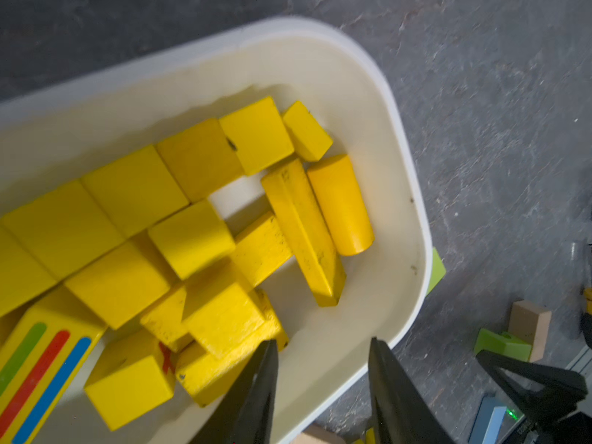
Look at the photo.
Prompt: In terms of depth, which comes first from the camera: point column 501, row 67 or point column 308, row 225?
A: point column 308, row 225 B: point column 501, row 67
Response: A

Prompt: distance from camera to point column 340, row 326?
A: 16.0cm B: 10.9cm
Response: A

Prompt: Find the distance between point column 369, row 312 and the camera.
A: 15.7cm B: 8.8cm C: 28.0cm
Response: A

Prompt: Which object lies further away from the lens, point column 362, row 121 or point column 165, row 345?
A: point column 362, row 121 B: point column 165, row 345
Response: B

